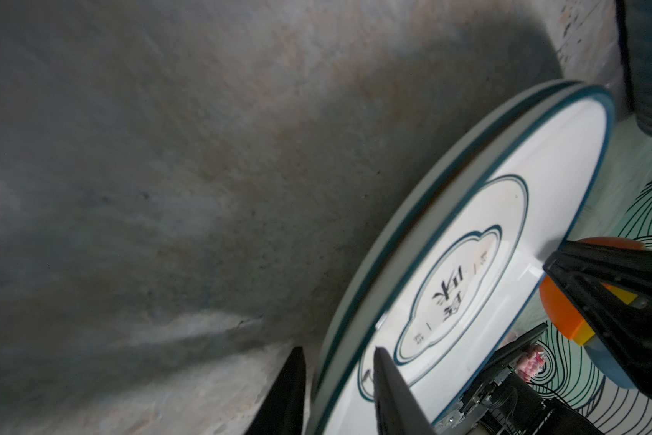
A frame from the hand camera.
how far do the fingers have to go forward to get to the white plate at (481, 237)
About 47 mm along the axis.
how much to nudge the hand left or right for the white plate at (481, 237)
From here, 73 mm right.
